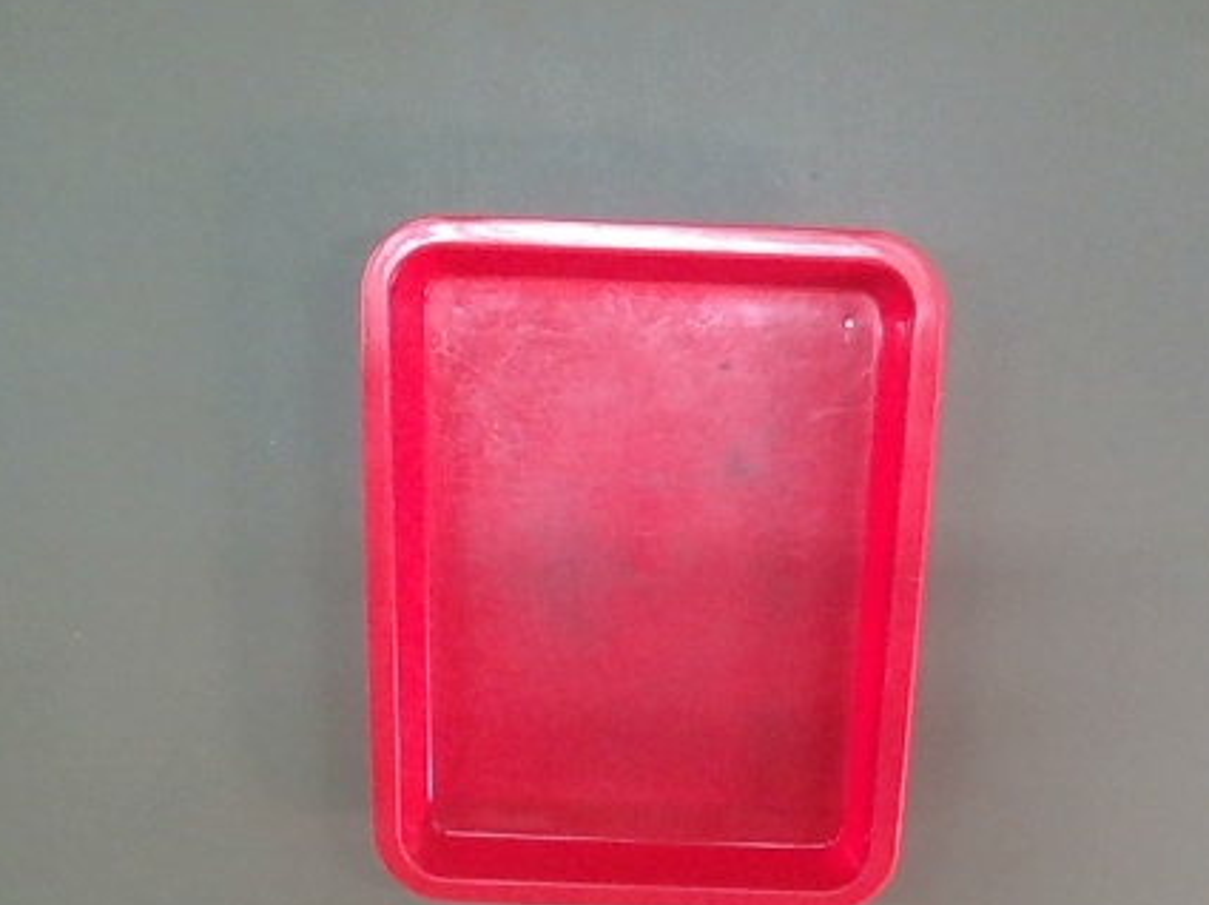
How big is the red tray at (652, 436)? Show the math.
Physical span ≈ 33.1 cm
Edge pixels: (631, 904), (655, 227)
Span in the image = √((655 - 631)² + (904 - 227)²) = 677 px
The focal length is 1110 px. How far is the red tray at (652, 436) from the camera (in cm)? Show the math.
Depth = focal length · physical span / span in the image = 1110 · 33.1 / 677 = 54.3 cm
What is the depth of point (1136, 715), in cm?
56.6
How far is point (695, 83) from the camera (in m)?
0.503
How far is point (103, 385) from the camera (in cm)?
53.6
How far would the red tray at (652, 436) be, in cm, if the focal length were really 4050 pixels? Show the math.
Depth = focal length · physical span / span in the image = 4050 · 33.1 / 677 = 198.0 cm
